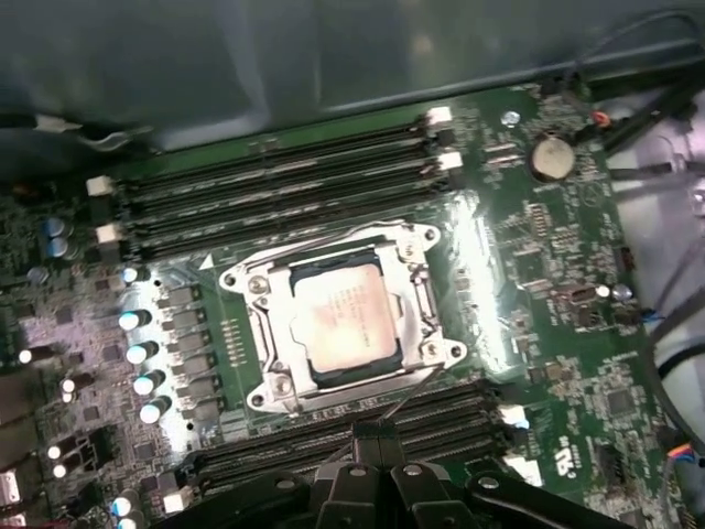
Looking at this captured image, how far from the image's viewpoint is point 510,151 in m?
0.211

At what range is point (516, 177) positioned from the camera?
0.691 ft

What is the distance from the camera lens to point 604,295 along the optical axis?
7.88 inches

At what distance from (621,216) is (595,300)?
5.8 centimetres

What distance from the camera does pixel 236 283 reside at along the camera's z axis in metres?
0.198

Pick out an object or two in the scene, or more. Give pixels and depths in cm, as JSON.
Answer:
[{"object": "thin metal lever", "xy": [410, 392], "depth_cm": 20.2}, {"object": "cpu cover", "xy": [267, 345], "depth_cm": 19.5}]

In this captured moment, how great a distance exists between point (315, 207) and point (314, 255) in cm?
2.2

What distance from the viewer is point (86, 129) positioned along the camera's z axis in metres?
0.165

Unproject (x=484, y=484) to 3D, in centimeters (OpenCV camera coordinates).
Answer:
(3.1, 4.9, 9.9)

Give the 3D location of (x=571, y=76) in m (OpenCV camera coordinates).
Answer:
(0.104, -0.090, 0.203)

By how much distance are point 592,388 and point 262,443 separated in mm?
159

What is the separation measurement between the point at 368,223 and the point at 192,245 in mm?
80

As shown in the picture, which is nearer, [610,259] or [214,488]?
[214,488]

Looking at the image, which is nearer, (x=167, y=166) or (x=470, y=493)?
(x=470, y=493)

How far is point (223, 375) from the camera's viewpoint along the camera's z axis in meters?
0.197

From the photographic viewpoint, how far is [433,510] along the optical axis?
0.290 ft

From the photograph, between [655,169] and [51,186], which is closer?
[51,186]

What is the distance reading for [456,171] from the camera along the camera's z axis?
0.193 m
